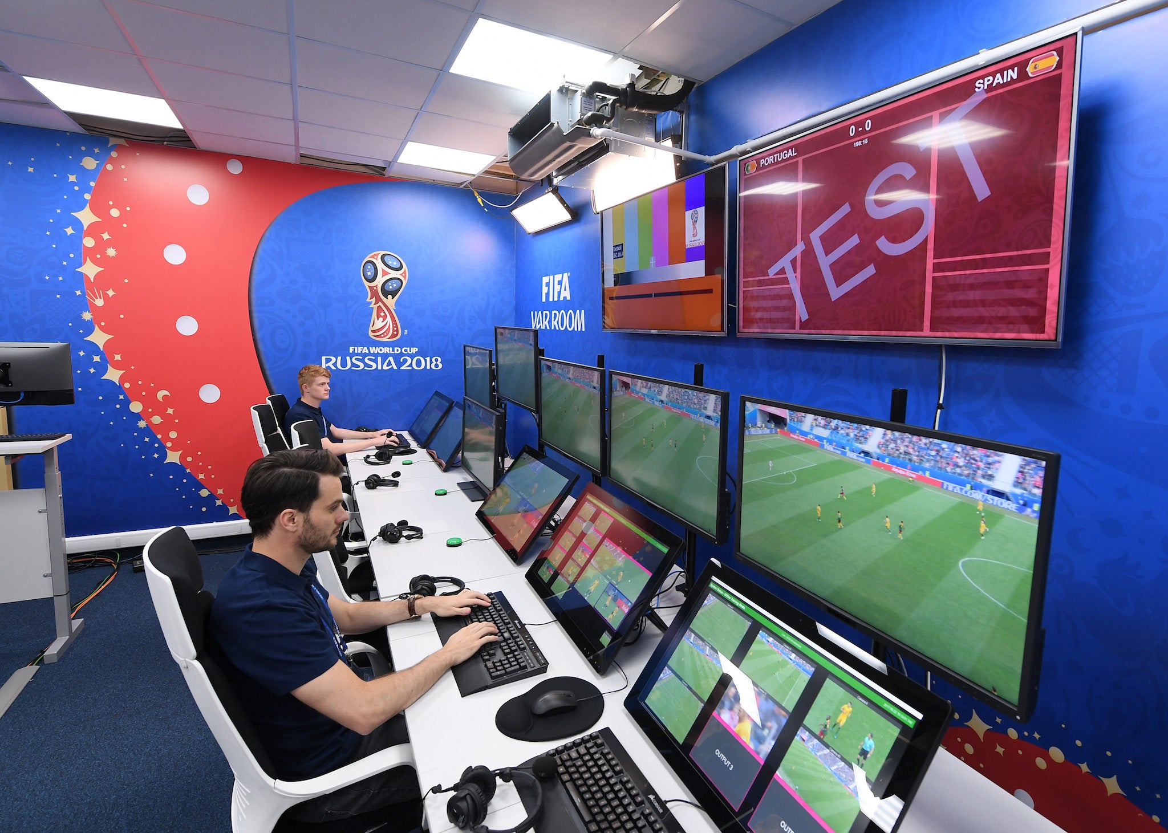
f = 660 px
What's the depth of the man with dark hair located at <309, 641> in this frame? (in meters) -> ~1.4 m
